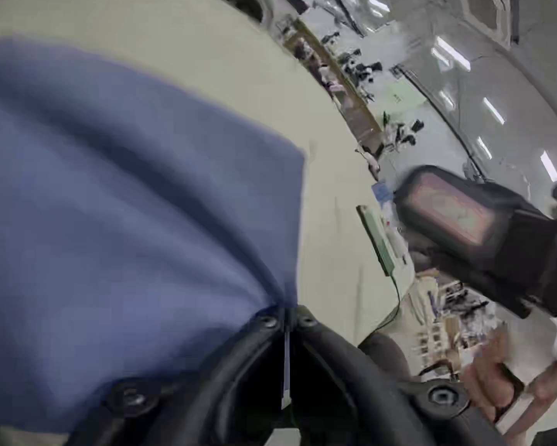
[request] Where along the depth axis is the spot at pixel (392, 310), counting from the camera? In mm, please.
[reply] Depth: 390 millimetres.
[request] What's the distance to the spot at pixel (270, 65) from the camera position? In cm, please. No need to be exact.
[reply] Depth: 44 centimetres.
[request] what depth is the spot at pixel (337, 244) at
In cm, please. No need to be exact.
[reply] Its depth is about 30 centimetres.
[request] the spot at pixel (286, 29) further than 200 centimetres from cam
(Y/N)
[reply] N.
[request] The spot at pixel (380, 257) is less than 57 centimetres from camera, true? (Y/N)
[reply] Y.
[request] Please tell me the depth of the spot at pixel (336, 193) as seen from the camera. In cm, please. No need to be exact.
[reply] That's 38 centimetres.
